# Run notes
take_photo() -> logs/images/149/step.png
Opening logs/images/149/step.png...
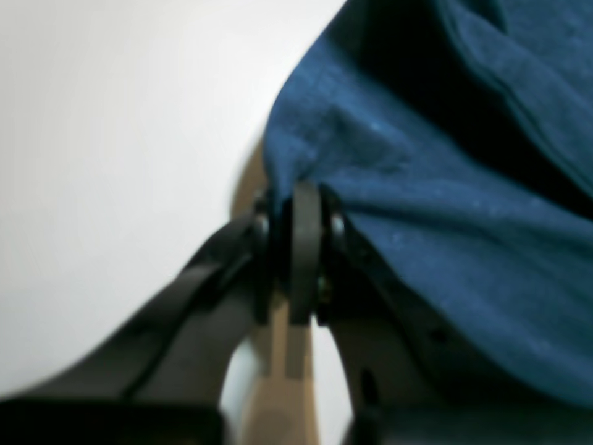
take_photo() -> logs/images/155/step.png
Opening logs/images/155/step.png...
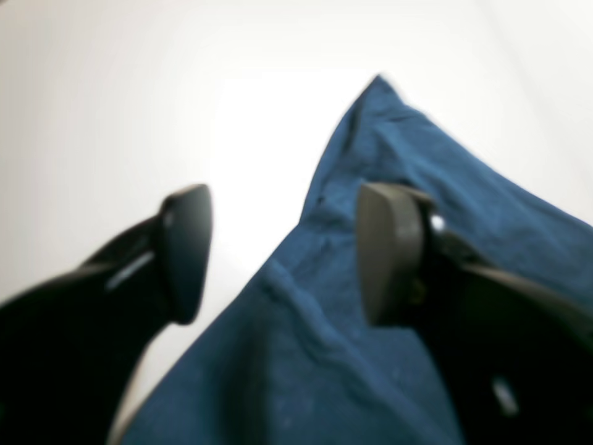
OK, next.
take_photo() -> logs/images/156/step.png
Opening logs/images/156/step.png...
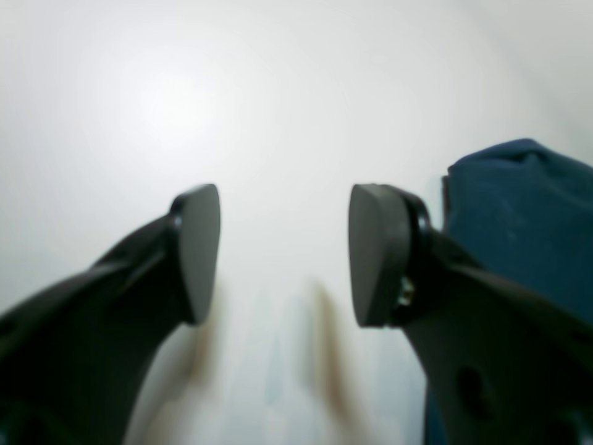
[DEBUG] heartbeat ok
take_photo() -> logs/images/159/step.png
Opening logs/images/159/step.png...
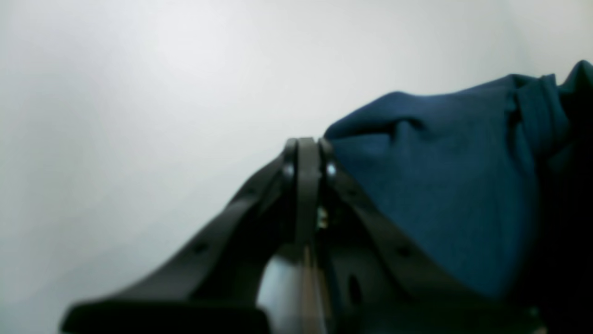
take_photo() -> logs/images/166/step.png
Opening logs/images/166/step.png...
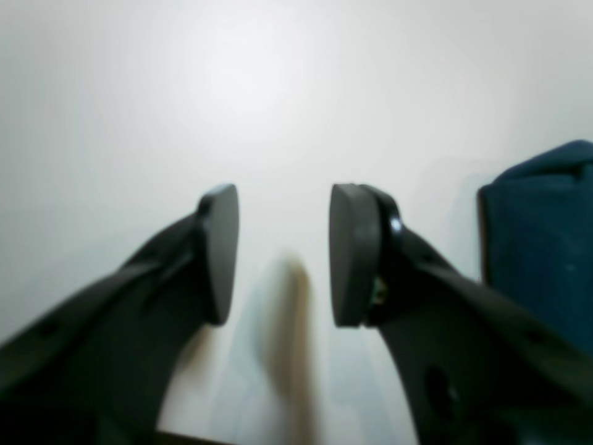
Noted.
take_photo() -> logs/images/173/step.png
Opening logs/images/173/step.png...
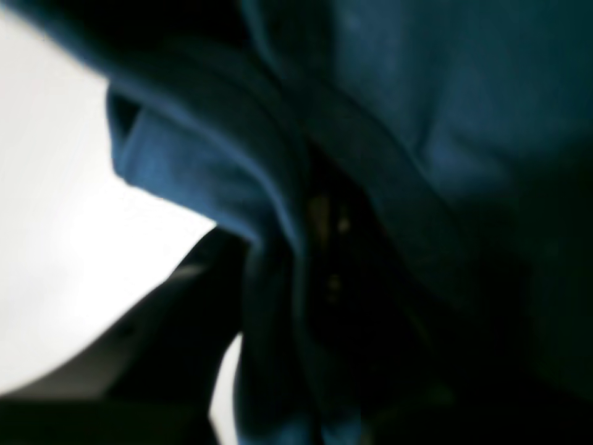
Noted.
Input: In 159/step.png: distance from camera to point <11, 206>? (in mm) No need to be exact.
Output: 82
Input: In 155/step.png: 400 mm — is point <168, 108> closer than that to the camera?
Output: Yes
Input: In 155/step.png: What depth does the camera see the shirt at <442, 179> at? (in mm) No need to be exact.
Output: 258
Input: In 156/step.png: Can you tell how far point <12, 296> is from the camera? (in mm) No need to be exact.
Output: 127
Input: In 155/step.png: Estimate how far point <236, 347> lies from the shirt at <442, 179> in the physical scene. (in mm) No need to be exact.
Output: 191
